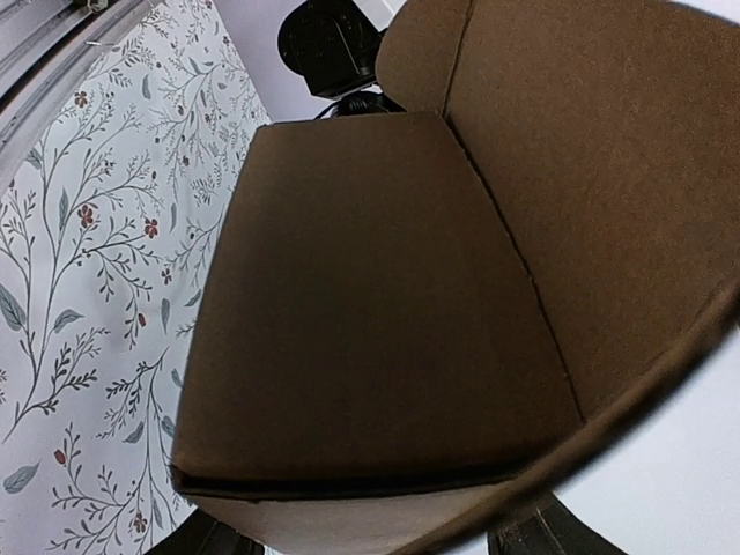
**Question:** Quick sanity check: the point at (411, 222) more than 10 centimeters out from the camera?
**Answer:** No.

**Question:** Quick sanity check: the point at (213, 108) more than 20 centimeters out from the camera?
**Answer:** Yes.

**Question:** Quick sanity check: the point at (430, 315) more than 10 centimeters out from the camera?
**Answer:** No.

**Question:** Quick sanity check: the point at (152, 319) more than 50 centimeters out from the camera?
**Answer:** No.

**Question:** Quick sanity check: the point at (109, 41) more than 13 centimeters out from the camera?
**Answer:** Yes.

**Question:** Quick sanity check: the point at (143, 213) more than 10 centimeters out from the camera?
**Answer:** Yes.

